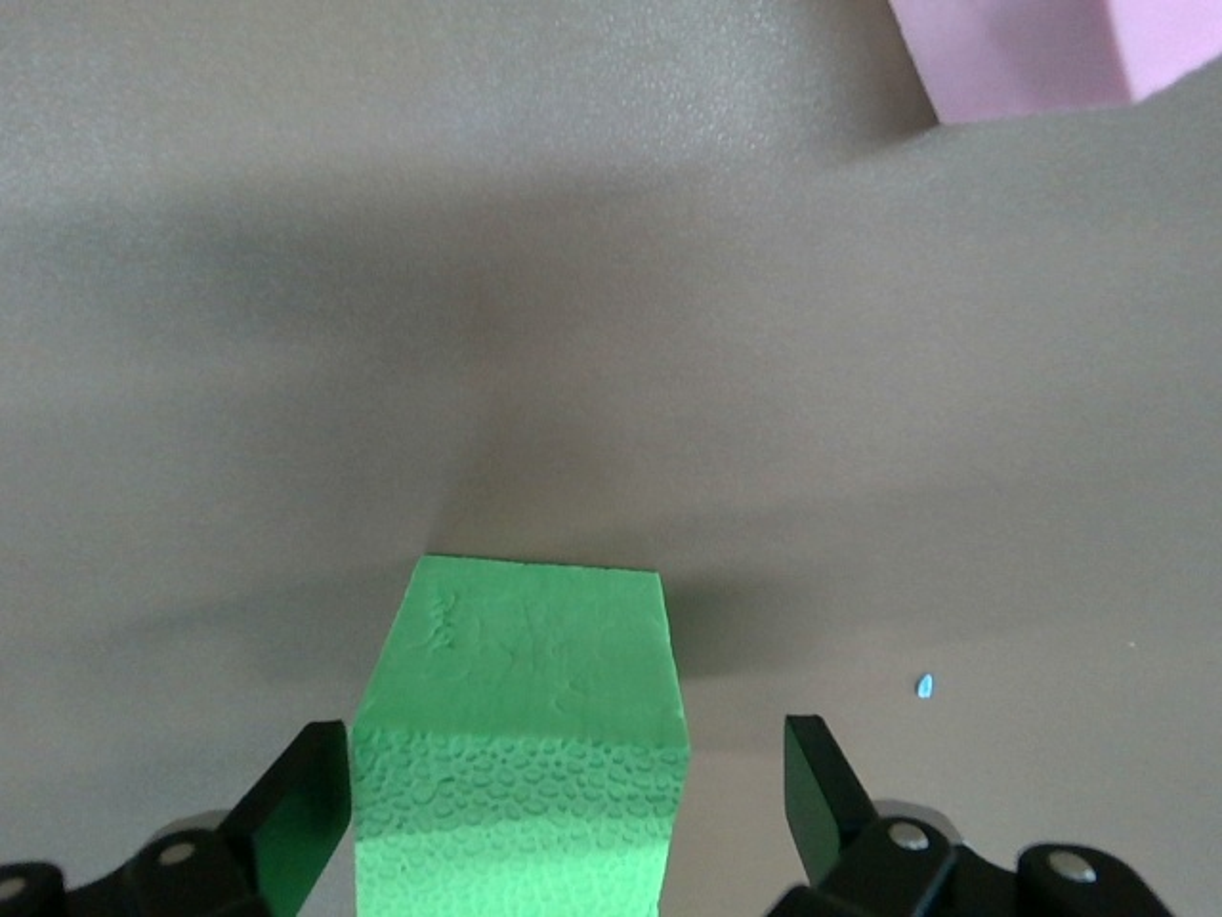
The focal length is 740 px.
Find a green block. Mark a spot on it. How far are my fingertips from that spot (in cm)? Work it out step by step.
Where the fingertips would meet: pixel (567, 730), depth ≈ 16.4 cm
Green block: pixel (520, 734), depth ≈ 12.8 cm
Forward = object depth − fingertip depth = 12.8 − 16.4 = -3.6 cm
Right of the fingertips ≈ -0.6 cm
Down from the fingertips ≈ -1.2 cm
Distance = √(forward² + right² + down²) = √((-3.6)² + (-0.6)² + (-1.2)²) = 3.8 cm
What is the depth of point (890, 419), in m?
0.170
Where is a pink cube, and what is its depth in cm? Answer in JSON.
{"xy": [995, 58], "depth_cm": 12.1}
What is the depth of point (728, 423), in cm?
16.9
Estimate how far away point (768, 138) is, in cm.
14.6
